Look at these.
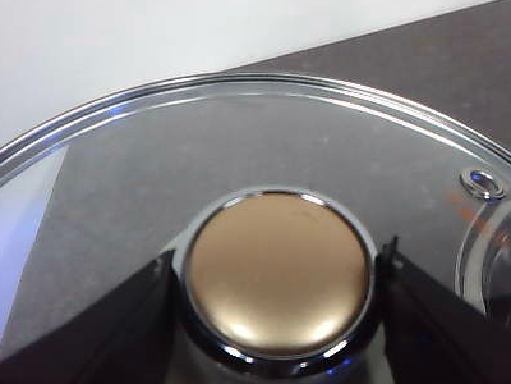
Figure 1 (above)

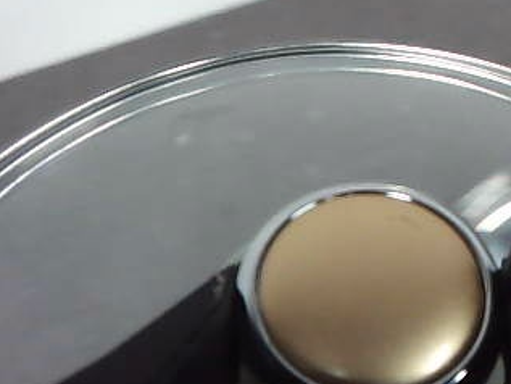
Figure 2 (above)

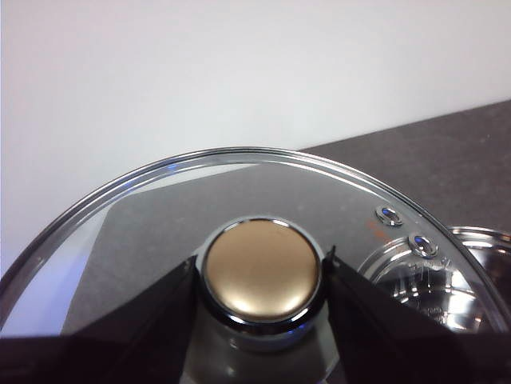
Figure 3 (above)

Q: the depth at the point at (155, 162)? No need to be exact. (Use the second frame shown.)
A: I'd estimate 8 inches.
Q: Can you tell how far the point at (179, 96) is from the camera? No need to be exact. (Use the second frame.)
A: The depth is 8 inches.
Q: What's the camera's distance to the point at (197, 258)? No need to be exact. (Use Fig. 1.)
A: Roughly 5 inches from the viewpoint.
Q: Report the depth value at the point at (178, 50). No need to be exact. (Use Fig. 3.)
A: It's about 26 inches away.
